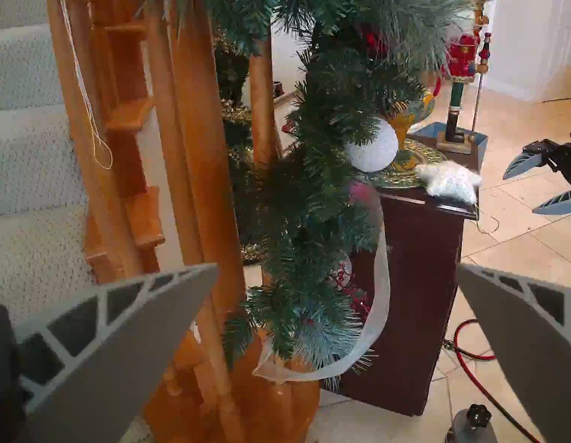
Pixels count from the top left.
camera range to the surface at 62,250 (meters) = 0.747
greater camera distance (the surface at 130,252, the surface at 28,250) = surface at 28,250
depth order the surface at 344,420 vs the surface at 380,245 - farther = surface at 344,420
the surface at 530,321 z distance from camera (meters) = 0.071
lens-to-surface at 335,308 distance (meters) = 0.507
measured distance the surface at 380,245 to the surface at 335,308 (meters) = 0.105
